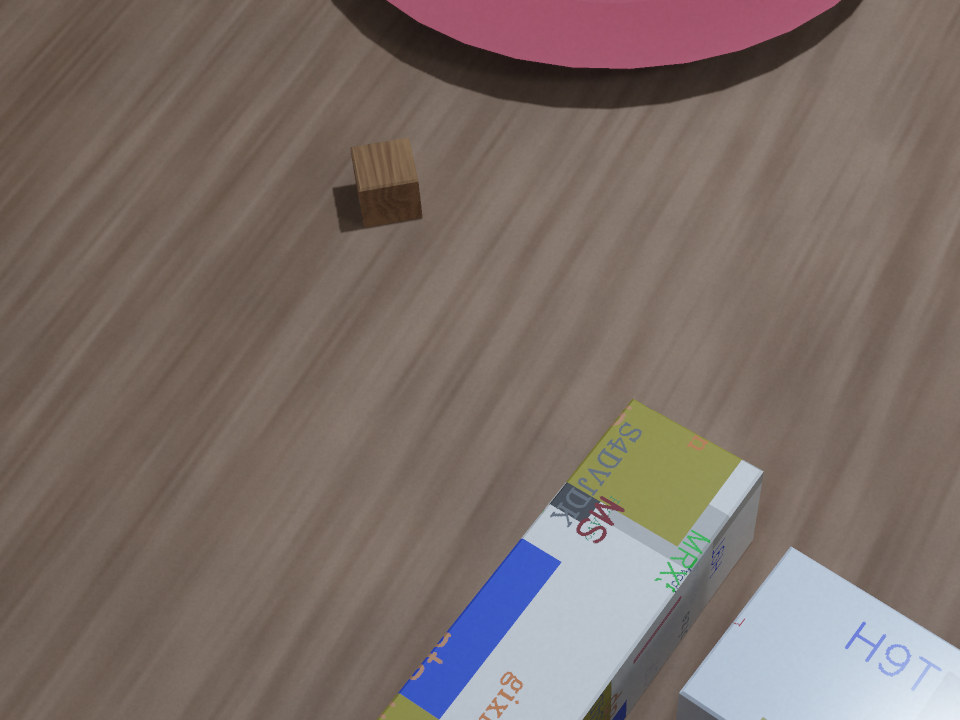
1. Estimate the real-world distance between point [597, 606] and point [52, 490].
Around 0.183 m, point to point.
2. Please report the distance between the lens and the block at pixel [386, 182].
It's 0.592 m away.
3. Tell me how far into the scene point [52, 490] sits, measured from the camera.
It's roughly 0.553 m from the lens.
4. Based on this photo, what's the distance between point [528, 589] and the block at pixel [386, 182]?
About 0.170 m, straight-line.
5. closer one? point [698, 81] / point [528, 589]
Point [528, 589] is closer.
